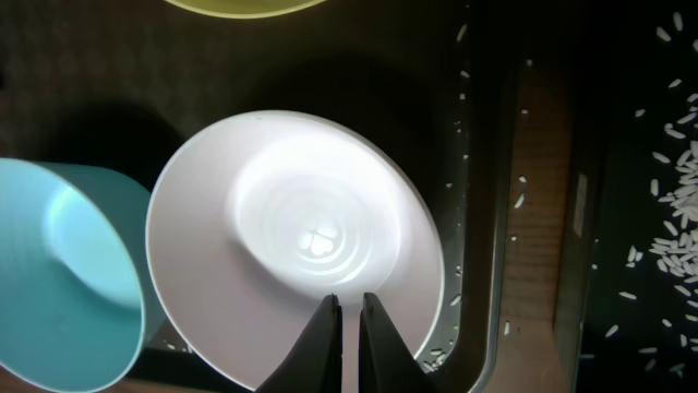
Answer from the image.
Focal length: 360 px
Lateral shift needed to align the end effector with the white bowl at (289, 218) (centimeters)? left 2.9 centimeters
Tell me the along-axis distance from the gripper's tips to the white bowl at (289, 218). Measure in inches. ~3.3 inches
